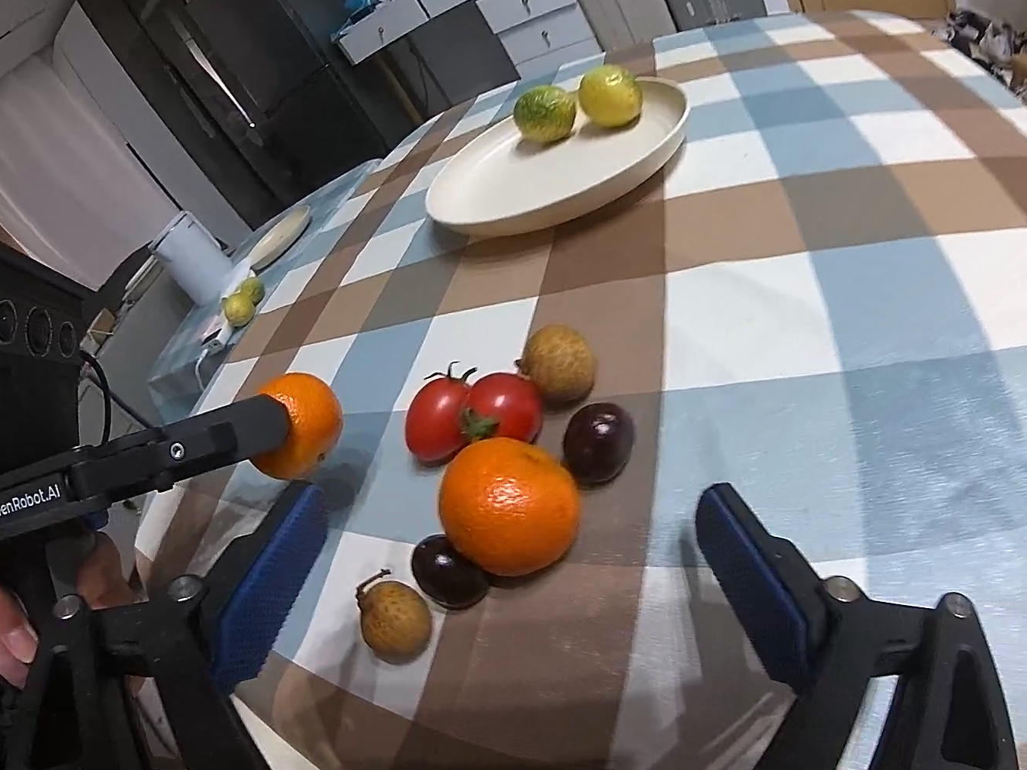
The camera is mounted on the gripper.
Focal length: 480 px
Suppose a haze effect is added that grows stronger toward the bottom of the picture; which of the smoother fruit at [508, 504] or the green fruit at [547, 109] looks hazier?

the smoother fruit

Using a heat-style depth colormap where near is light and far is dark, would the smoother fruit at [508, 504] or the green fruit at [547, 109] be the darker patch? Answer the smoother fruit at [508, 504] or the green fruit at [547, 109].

the green fruit

